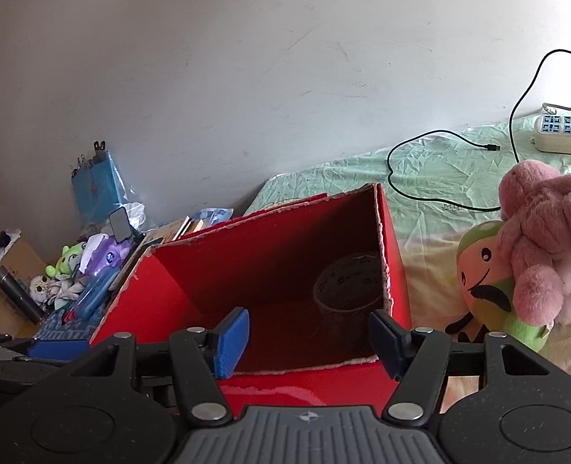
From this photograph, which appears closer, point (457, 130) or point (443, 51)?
point (443, 51)

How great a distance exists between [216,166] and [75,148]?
0.521 meters

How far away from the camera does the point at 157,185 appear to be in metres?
0.897

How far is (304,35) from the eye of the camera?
573 millimetres

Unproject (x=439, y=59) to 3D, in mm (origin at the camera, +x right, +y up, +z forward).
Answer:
(286, 329, 528)

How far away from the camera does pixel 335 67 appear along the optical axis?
598 mm

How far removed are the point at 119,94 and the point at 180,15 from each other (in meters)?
0.282

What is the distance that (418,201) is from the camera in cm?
47.3

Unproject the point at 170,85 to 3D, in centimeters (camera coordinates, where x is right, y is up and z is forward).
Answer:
(-27.8, 34.4, 71.0)

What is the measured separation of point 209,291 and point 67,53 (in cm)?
84.0

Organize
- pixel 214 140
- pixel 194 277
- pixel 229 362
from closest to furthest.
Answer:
pixel 229 362 → pixel 194 277 → pixel 214 140

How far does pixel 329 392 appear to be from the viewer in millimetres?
180

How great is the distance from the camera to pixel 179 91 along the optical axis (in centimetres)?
71.4

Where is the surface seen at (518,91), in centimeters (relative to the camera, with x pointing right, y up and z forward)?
(45.7, 28.2, 50.7)

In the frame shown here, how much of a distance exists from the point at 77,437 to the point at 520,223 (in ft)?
0.953

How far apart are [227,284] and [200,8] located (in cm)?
57.0

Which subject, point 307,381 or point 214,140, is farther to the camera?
point 214,140

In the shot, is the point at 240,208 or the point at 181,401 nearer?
the point at 181,401

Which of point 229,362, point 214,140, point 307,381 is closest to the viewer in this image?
point 229,362

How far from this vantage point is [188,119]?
2.473 ft

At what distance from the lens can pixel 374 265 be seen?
341 mm

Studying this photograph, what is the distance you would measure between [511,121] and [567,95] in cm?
16.2

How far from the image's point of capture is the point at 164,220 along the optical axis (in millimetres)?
961
